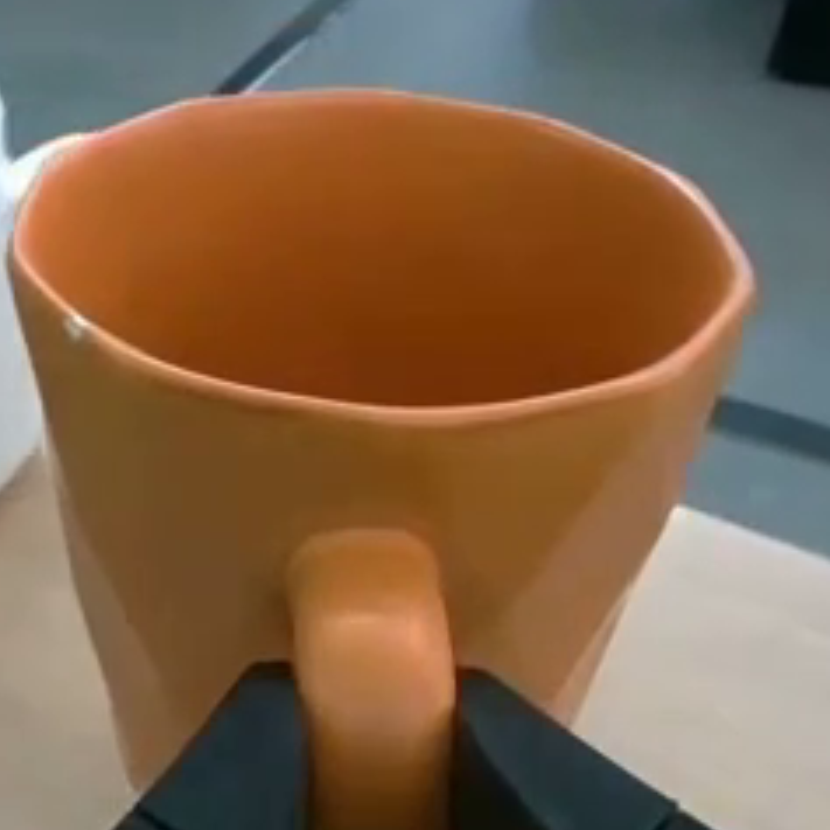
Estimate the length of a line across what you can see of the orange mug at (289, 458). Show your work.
Actual size ≈ 7.3 cm
Endpoints: (26, 334), (615, 612)
Size in the image = √((615 - 26)² + (612 - 334)²) = 651 px
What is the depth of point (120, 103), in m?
2.30
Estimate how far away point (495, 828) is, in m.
0.08
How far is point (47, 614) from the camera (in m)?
0.26
